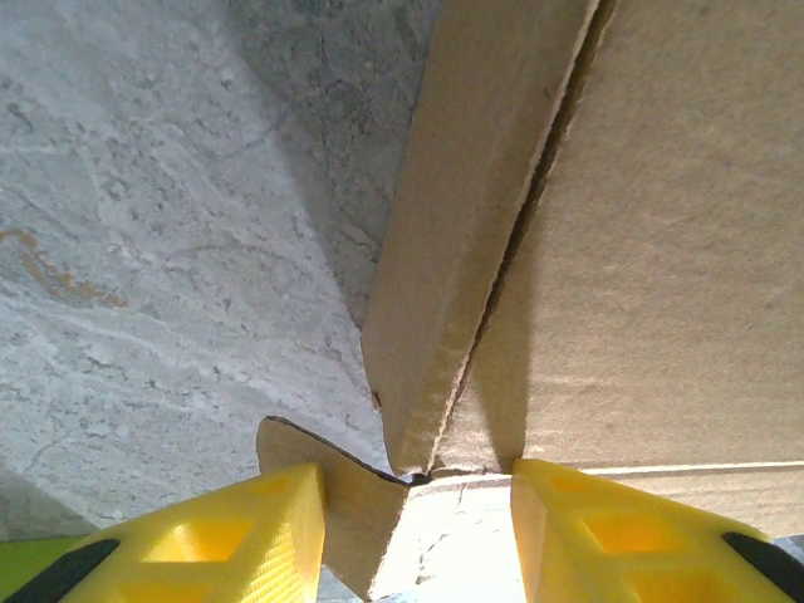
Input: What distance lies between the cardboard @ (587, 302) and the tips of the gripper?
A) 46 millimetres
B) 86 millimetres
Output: A) 46 millimetres
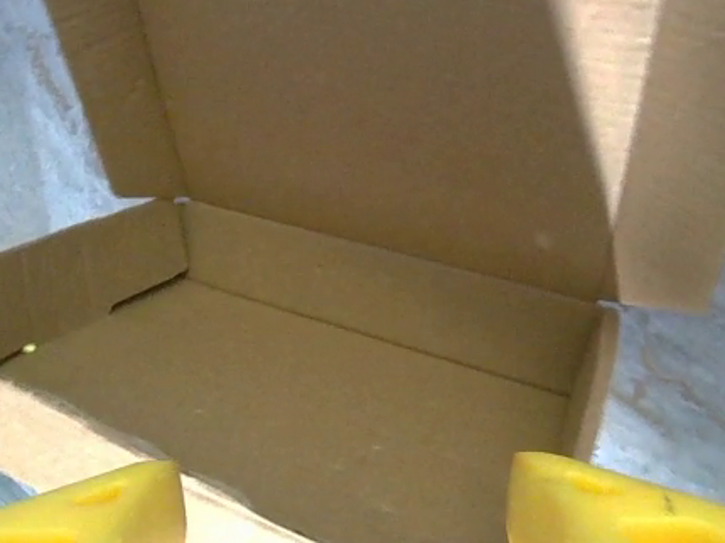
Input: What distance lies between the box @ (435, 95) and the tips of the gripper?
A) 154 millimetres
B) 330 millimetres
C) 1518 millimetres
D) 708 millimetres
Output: A) 154 millimetres
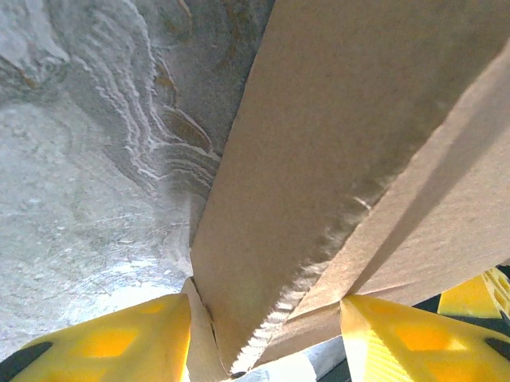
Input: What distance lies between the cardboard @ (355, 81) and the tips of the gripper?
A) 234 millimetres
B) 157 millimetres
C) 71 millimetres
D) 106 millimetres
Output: C) 71 millimetres
